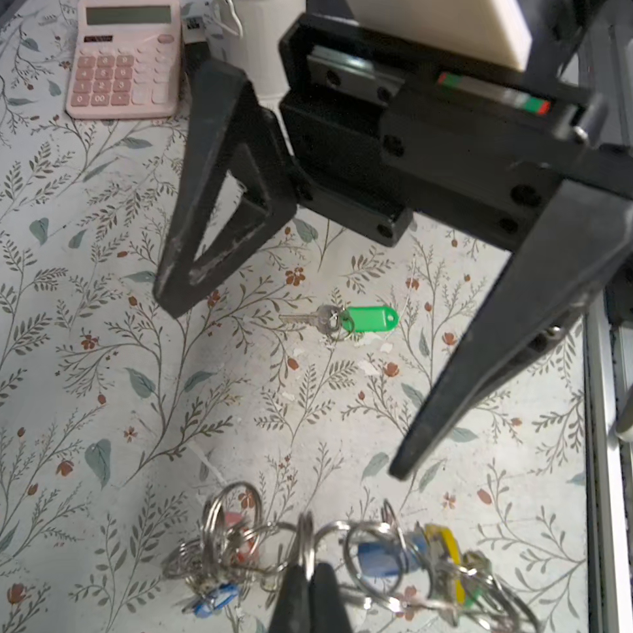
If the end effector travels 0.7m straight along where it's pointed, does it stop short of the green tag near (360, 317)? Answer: no
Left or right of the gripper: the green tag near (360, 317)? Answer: right
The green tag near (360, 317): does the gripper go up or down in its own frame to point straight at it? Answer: down
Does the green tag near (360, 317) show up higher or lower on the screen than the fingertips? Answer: higher
